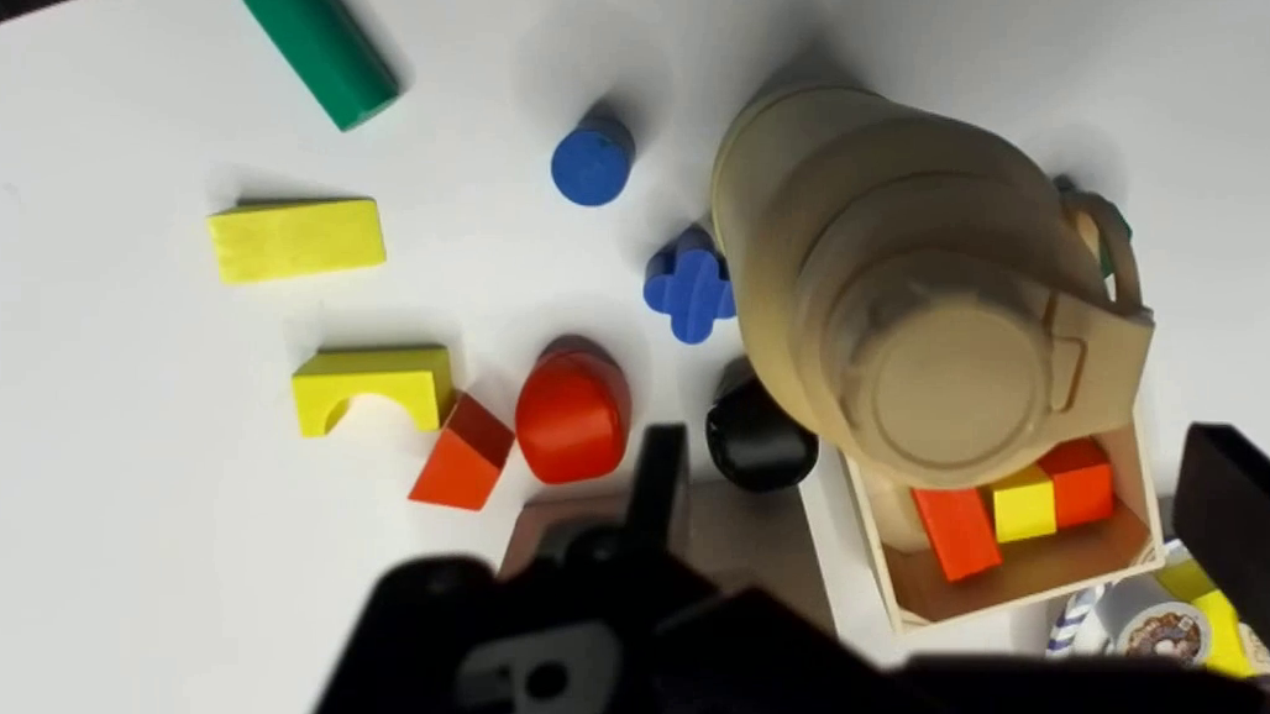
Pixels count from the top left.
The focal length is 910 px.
Q: Is the yellow block @ (277,237) more than 10 millimetres in width?
a) Yes b) No
A: a
Q: For the beige bottle and the wooden box, whose distance to the camera is larger?
a) the beige bottle b) the wooden box
A: b
